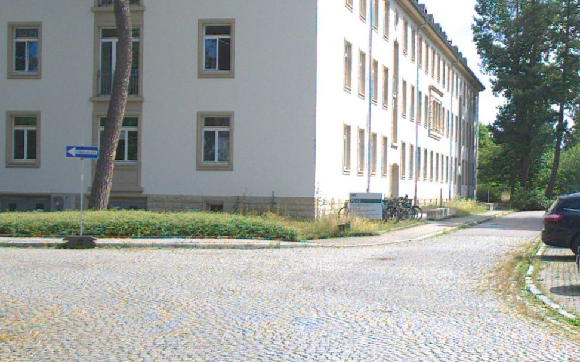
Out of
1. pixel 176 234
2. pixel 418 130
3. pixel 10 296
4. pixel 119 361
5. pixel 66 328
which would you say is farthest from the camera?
pixel 418 130

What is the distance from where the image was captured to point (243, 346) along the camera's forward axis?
9.32 m

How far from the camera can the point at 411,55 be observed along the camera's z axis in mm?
60638

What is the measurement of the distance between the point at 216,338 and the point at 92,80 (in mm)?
32438

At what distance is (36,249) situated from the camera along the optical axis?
23.7 meters

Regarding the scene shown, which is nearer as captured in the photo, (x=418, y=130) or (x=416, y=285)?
(x=416, y=285)

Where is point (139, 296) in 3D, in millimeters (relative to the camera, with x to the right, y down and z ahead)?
(-2111, 1560, 13903)

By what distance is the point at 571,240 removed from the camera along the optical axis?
74.7 feet

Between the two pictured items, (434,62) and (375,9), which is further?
(434,62)

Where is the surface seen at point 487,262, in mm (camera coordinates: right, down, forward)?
(4274, 1674, 20519)

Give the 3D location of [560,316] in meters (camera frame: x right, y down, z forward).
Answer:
(3.53, 1.69, 12.27)

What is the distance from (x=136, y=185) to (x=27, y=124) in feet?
27.1

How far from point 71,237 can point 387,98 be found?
28208mm

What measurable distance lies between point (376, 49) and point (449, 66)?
30022 mm

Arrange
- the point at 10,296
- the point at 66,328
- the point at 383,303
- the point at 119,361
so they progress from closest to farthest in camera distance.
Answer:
the point at 119,361 < the point at 66,328 < the point at 383,303 < the point at 10,296

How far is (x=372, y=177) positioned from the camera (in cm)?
4845

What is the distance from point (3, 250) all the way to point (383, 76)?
30.7m

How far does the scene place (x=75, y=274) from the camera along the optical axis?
55.9 ft

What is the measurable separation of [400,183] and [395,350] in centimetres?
4762

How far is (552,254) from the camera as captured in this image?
23.3m

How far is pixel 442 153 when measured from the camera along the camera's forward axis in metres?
74.5

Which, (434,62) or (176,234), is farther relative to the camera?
(434,62)

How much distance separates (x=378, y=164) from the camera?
49.8 meters
